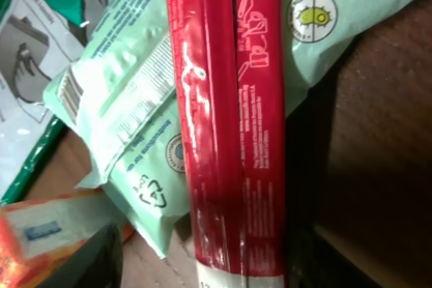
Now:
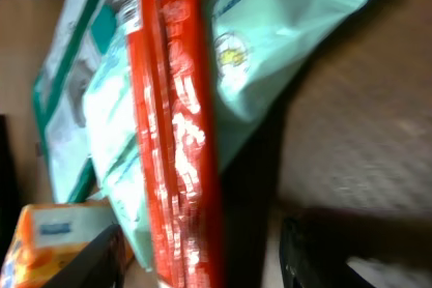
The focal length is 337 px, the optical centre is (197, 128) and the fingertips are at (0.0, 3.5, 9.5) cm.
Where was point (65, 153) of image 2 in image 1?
out of view
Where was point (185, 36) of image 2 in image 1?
out of view
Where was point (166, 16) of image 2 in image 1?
out of view
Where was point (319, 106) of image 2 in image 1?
[377, 72]
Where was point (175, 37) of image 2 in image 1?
out of view
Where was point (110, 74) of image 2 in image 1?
[123, 34]
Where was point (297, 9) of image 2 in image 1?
out of view
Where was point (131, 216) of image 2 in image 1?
[154, 201]
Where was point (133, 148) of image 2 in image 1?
[155, 123]
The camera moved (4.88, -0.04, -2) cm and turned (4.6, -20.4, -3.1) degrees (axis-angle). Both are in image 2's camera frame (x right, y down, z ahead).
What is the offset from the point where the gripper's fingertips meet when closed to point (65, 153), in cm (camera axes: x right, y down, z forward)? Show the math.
Same point in image 1: out of view, so can't triangulate
Depth by eye: about 22.0 cm
Right of the camera = (x - centre x) * depth / focal length = (65 - 197) * 22.0 / 337 = -8.6 cm
Down from the camera = (y - centre y) * depth / focal length = (153 - 128) * 22.0 / 337 = 1.6 cm
From the fingertips = (right, down, depth) - fingertips = (-8.6, 1.6, 22.0) - (0.0, 3.5, 9.5) = (-8.6, -1.9, 12.5) cm
Between the fingers? no
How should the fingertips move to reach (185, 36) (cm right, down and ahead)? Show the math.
Same point in image 1: out of view, so can't triangulate
Depth by eye: about 9.3 cm
Right of the camera = (x - centre x) * depth / focal length = (185 - 197) * 9.3 / 337 = -0.3 cm
Down from the camera = (y - centre y) * depth / focal length = (36 - 128) * 9.3 / 337 = -2.5 cm
From the fingertips = (right, down, depth) - fingertips = (-0.3, -2.5, 9.3) - (0.0, 3.5, 9.5) = (-0.3, -6.0, -0.2) cm
Between the fingers? no
